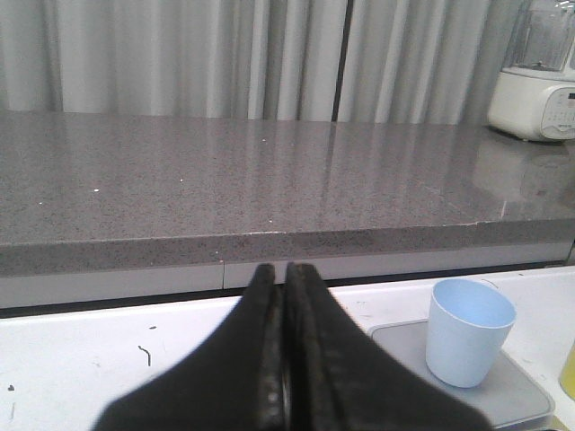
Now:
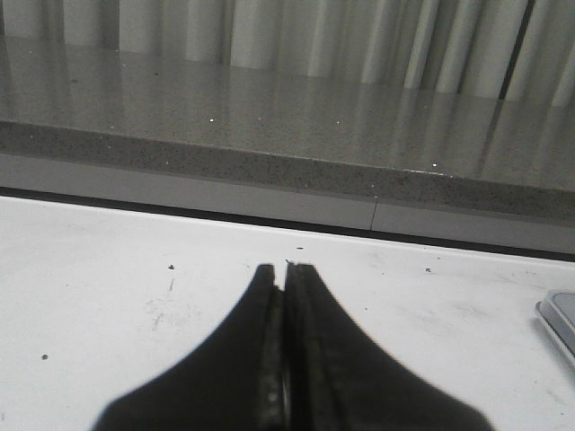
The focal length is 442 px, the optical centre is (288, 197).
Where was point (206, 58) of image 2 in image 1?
[34, 107]
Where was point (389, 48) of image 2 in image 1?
[228, 84]
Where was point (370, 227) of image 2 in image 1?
[222, 286]
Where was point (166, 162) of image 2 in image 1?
out of view
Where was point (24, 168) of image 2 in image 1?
out of view
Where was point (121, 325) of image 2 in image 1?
out of view
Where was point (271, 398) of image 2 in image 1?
on the gripper
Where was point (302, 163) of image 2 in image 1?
[144, 244]
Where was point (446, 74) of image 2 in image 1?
[284, 103]
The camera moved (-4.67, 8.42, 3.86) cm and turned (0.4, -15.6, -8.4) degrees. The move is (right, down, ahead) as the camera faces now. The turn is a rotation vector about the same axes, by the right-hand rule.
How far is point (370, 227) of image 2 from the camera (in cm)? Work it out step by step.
Same point in image 1: (222, 286)
Lens distortion: small
Corrected for the turn = (222, 286) rotated by (-0.4, 15.6, 8.4) degrees = (330, 287)
Shift in y = 287 - 227 = 60 px
Pixels from centre = 287 - 197 = 90 px
Depth = (focal length * move down - pixels from centre * move ahead) / shift = (442 * 8.42 - 90 * 3.86) / 60 = (3721.64 - 347.4) / 60 = 3374.24 / 60 = 56.2 cm
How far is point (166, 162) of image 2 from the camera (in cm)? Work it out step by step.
Same point in image 1: out of view, so can't triangulate
Depth: about 52.2 cm
